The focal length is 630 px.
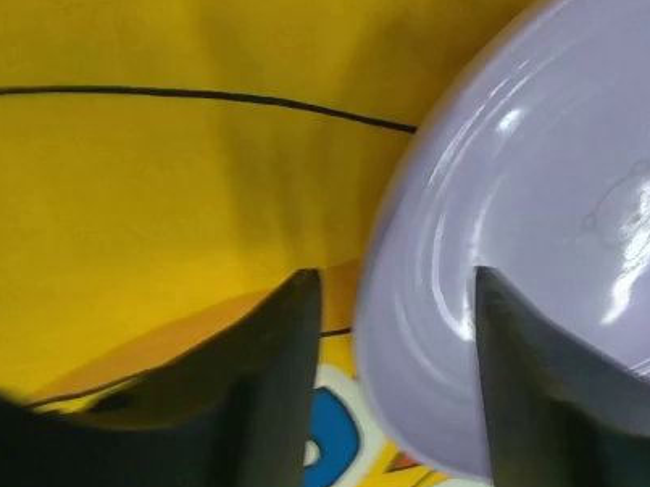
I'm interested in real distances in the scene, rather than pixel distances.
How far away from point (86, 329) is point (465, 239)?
10.1 cm

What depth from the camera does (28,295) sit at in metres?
0.16

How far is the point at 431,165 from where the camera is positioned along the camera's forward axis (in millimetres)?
142

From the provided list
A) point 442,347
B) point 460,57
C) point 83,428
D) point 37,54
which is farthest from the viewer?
point 442,347

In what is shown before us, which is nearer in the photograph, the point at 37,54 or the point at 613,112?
the point at 37,54

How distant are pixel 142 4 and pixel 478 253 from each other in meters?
0.11

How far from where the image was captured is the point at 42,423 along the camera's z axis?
1.69 inches

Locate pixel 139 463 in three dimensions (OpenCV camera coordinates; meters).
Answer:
(-0.014, 0.017, 0.050)

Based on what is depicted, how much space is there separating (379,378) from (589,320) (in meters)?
0.09

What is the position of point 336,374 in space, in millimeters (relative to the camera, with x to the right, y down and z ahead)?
(4, 41, 200)

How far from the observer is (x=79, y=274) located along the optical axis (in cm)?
15.6

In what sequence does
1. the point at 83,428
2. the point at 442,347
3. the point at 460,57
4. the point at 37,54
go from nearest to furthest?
the point at 83,428
the point at 37,54
the point at 460,57
the point at 442,347

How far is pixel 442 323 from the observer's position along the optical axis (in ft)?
0.60

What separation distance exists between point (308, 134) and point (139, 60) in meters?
0.04

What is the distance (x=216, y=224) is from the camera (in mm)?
159

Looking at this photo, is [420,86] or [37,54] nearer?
[37,54]

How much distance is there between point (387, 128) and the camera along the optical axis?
0.510 feet

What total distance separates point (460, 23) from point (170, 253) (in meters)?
0.09

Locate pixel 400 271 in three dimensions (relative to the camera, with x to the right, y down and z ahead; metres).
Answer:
(0.020, 0.007, 0.161)

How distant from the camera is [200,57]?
0.441 feet

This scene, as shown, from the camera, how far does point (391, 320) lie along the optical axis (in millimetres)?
167

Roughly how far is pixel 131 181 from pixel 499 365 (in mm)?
91

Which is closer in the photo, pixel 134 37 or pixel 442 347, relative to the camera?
pixel 134 37
